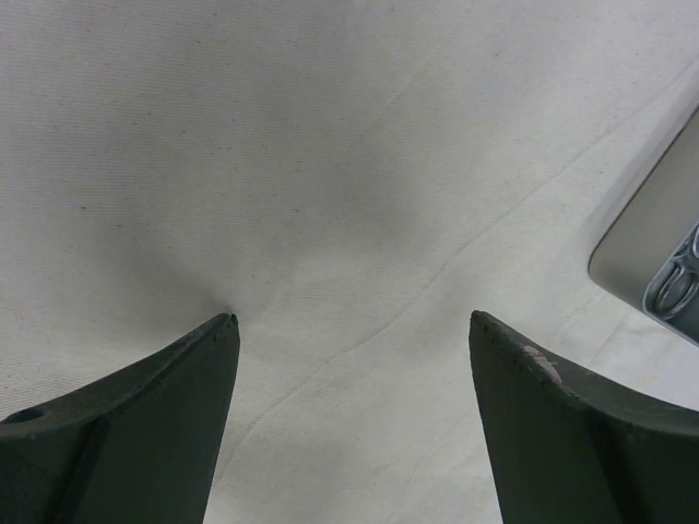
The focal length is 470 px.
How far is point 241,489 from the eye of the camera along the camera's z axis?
0.188 m

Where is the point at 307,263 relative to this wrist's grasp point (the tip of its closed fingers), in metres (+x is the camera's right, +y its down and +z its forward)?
(-0.014, -0.019, 0.005)

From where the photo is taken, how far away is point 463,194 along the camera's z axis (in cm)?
16.4

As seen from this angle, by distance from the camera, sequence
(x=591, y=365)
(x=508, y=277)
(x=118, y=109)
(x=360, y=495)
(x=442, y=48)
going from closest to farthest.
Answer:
(x=118, y=109) → (x=442, y=48) → (x=508, y=277) → (x=360, y=495) → (x=591, y=365)

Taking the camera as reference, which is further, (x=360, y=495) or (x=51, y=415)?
(x=360, y=495)

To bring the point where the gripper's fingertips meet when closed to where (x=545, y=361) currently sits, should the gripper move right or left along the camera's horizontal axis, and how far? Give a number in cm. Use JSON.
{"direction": "right", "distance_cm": 4.1}

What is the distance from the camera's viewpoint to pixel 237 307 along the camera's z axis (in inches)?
5.96

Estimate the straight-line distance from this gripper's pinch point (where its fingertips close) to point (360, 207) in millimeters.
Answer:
37

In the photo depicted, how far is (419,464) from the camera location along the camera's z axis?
0.729 feet

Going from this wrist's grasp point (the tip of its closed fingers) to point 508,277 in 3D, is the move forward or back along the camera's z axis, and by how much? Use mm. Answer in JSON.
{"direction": "forward", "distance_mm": 40}

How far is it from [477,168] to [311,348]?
0.281 feet

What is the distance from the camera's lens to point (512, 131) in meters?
0.160

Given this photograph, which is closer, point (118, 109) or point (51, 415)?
point (51, 415)

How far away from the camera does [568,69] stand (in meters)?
0.158

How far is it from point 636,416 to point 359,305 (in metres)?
0.107

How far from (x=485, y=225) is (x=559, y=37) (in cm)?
6.6

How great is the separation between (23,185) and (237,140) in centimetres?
5.3

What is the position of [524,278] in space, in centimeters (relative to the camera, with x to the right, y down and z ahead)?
(7.2, 0.7, 19.3)

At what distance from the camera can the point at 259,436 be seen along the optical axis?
0.587 feet

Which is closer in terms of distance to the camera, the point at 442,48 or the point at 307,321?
the point at 442,48

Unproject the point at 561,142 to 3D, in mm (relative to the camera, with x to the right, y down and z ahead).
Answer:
(77, -44, 170)

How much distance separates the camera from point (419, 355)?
7.49 inches

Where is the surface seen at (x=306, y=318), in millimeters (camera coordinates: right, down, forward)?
(-15, 19, 163)

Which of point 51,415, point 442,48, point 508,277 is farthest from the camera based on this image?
point 508,277

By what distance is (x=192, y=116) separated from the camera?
122 millimetres

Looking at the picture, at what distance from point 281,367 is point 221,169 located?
74mm

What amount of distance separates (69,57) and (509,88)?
125 mm
